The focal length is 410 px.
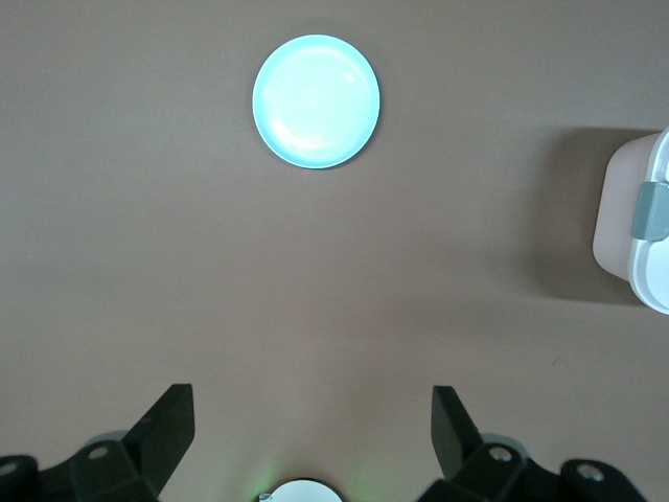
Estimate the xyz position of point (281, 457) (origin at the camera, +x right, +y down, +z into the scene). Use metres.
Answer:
(-0.099, 0.355, 0.709)

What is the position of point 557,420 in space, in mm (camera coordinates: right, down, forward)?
(363, 273, 663)

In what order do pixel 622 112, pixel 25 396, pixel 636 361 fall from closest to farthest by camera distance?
pixel 622 112 → pixel 636 361 → pixel 25 396

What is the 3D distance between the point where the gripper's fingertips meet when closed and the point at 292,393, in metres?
0.553

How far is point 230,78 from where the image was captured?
60.3 centimetres

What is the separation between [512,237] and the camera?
617 mm

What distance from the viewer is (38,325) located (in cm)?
69.6

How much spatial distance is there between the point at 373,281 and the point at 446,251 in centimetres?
12.3

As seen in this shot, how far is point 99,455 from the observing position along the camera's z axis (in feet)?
0.337

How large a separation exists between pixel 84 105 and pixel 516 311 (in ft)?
2.458

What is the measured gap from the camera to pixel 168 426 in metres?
0.129

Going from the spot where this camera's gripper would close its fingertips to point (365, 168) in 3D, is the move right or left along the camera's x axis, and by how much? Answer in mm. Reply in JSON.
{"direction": "right", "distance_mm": 52}

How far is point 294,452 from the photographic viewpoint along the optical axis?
0.706 metres

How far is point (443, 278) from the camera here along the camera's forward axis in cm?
63.5

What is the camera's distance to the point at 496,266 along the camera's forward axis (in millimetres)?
626

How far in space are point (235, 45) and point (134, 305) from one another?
1.464 feet

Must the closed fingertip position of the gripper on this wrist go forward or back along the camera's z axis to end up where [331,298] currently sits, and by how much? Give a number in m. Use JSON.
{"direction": "forward", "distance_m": 0.488}

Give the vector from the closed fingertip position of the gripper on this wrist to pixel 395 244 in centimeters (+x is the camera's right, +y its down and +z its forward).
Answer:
(10.0, -8.0, 46.6)

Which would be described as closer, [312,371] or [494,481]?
[494,481]

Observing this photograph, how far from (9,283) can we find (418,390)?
71.6 centimetres

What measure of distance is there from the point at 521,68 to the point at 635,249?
29.4 centimetres

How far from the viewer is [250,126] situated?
0.613m

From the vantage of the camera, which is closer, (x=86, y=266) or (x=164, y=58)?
(x=164, y=58)

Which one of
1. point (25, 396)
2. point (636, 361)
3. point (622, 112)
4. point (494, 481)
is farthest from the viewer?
point (25, 396)

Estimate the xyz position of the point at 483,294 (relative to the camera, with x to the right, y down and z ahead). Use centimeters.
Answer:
(22.9, 6.1, 63.5)

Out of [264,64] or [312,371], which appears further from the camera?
[312,371]

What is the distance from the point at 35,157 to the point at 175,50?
0.288 meters
